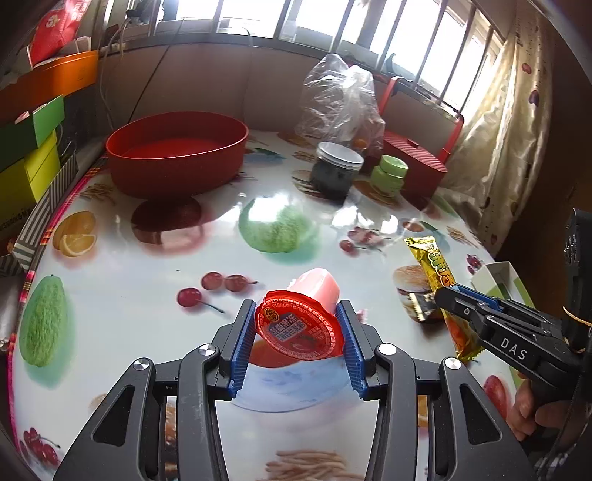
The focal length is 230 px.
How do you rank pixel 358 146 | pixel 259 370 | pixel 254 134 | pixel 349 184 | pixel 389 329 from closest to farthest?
1. pixel 259 370
2. pixel 389 329
3. pixel 349 184
4. pixel 358 146
5. pixel 254 134

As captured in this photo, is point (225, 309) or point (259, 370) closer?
point (259, 370)

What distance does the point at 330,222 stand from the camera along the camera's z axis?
0.278 m

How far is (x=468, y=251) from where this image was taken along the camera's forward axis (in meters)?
0.337

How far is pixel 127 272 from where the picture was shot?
0.531 feet

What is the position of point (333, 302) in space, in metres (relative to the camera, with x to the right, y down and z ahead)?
(0.020, 0.028, 0.115)

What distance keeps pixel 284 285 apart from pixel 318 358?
0.315ft

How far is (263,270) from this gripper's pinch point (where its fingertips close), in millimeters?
80

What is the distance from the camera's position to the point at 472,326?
0.445 ft

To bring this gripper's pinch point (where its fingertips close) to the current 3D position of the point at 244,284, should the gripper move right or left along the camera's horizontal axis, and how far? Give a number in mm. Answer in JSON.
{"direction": "left", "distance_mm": 42}

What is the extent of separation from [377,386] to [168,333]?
0.475ft

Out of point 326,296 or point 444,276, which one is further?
point 444,276

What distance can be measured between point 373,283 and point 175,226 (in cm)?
21.3

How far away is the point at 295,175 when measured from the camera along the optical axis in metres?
0.338

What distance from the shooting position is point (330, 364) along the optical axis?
0.517ft

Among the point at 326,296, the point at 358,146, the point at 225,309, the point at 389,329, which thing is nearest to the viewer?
the point at 326,296

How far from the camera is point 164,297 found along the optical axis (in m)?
0.160

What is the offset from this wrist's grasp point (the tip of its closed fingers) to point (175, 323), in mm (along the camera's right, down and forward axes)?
(-89, 22, 18)

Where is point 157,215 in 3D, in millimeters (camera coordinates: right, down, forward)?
(-150, -37, 215)

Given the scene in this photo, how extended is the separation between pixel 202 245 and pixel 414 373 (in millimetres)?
198

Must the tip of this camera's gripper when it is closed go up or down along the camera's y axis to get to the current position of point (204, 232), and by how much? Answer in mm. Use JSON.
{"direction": "up", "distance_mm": 51}

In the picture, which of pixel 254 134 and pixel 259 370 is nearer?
pixel 259 370

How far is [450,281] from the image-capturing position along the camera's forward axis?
6.60 inches

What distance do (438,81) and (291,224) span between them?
0.733 metres

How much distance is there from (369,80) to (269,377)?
472 mm

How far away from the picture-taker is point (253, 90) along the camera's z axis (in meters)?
0.403

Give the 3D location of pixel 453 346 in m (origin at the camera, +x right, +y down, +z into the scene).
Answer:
(0.177, 0.108, 0.190)
